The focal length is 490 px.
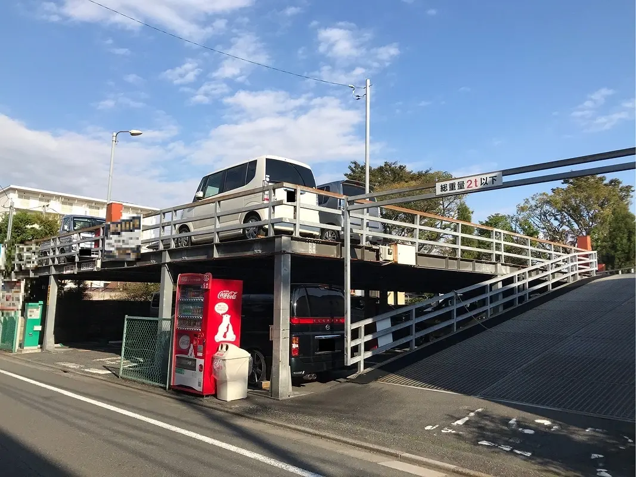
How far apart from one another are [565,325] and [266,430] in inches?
325

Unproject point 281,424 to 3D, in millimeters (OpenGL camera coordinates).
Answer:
(-559, -2864, -7469)

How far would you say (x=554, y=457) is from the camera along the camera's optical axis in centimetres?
561

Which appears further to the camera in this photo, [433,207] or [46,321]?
[433,207]

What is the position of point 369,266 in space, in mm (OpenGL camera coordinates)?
(1305, -721, -12367)

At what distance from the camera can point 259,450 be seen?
6.11 metres

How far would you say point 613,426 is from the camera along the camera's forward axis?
21.1 ft

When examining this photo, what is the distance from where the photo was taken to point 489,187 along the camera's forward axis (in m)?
7.63

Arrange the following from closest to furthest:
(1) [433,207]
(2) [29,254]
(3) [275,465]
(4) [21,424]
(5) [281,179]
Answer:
(3) [275,465]
(4) [21,424]
(5) [281,179]
(2) [29,254]
(1) [433,207]

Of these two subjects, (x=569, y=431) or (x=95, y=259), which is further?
(x=95, y=259)

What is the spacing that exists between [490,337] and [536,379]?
3069 millimetres

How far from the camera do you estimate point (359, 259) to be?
10.8m

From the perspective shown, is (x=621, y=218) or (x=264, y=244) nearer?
(x=264, y=244)

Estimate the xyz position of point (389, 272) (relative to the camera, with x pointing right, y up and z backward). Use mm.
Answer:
(2040, -977, -13852)

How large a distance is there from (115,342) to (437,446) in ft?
69.6

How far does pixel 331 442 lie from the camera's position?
661cm

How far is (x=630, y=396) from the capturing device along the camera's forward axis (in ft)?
24.3

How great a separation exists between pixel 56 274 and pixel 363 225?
14.4 m

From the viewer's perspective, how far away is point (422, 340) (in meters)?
15.8

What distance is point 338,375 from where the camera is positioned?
11555mm

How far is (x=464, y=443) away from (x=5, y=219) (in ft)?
136

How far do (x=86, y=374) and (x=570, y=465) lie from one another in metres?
12.0

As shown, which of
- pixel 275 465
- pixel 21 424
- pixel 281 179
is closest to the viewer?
pixel 275 465
